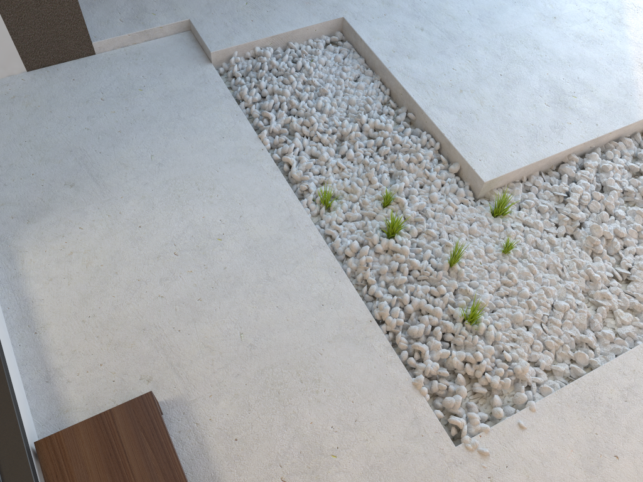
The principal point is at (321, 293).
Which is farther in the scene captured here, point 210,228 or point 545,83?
point 545,83

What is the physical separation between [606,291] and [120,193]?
1929mm

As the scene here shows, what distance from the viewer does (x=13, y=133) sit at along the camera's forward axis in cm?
231

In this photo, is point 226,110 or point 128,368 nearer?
point 128,368

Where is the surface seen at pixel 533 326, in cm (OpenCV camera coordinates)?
(77, 12, 203)

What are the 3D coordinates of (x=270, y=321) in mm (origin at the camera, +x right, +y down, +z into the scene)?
(-180, 97, 1945)

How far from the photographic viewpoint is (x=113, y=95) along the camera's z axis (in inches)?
97.0

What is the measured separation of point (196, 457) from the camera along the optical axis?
1693 millimetres

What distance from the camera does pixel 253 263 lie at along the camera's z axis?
6.76 ft

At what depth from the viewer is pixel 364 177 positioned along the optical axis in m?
2.32

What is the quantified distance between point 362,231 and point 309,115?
658 mm

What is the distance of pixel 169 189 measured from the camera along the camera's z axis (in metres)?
2.22

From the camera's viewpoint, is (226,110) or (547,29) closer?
(226,110)

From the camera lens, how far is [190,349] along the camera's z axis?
1.87m

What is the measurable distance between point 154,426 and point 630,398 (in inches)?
61.4

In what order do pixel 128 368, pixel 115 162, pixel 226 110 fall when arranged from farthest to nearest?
pixel 226 110 → pixel 115 162 → pixel 128 368

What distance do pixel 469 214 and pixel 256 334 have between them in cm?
101

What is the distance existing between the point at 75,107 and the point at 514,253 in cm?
196

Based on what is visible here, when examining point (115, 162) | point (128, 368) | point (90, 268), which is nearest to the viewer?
point (128, 368)

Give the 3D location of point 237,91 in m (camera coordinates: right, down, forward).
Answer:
(-0.39, -0.93, 2.55)

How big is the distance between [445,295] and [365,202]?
530 millimetres

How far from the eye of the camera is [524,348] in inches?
77.6

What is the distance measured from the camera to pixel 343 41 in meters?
2.84
